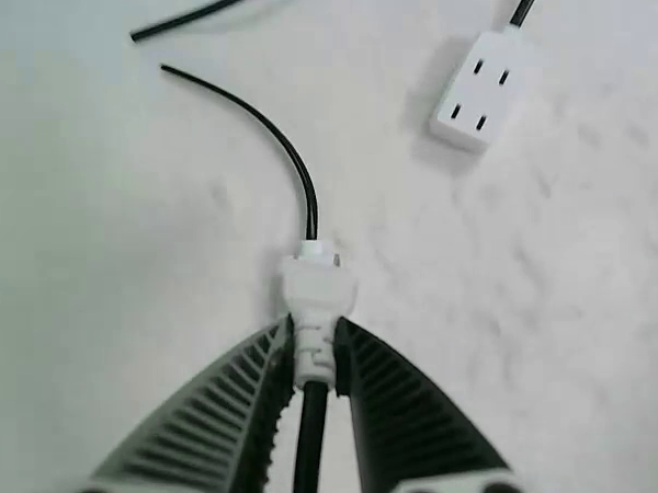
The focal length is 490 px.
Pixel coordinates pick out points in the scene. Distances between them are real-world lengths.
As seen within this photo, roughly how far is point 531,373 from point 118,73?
10.12 inches

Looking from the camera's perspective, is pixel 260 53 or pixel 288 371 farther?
pixel 260 53

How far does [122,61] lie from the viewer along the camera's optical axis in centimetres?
26.4

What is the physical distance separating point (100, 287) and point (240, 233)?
8.3 centimetres

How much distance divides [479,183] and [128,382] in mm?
207

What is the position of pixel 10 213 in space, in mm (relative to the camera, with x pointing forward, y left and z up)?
(277, 177, 19)

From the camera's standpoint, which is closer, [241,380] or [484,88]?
[241,380]

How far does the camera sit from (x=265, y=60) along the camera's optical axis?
250 millimetres

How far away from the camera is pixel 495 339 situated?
0.765ft

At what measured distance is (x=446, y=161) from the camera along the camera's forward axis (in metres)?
0.235

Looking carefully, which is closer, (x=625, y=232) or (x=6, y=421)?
(x=625, y=232)

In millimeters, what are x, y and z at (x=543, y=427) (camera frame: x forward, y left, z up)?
(231, -100, -84)

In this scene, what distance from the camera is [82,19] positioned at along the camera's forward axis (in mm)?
269

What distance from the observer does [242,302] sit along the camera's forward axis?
25.3 cm

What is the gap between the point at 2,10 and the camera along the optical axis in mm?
279

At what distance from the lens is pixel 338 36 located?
243 mm

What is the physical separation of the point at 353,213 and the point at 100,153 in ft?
0.460

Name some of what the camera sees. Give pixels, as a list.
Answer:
- white plug (316, 288)
